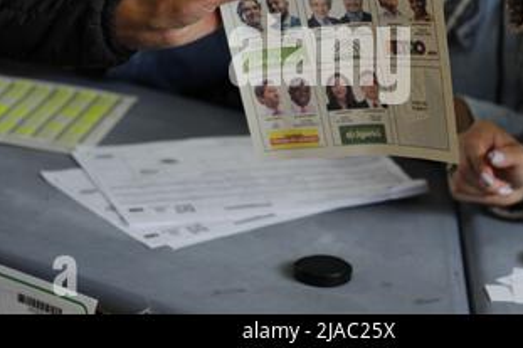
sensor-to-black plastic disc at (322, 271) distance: 5.0 ft.
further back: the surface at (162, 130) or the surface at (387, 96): The surface at (162, 130).
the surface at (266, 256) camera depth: 5.1 ft.
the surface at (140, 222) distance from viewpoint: 5.2 ft.
